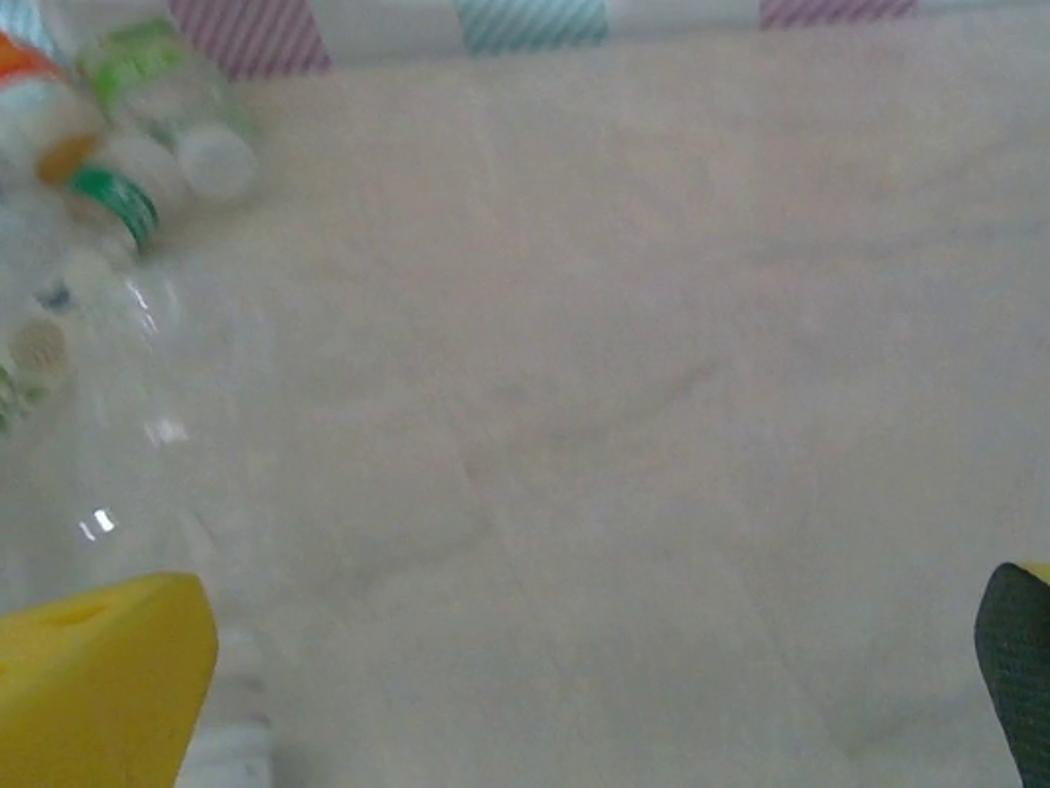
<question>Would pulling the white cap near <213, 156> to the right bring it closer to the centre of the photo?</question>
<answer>yes</answer>
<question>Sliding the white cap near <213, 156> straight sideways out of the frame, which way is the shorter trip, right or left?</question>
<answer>left</answer>
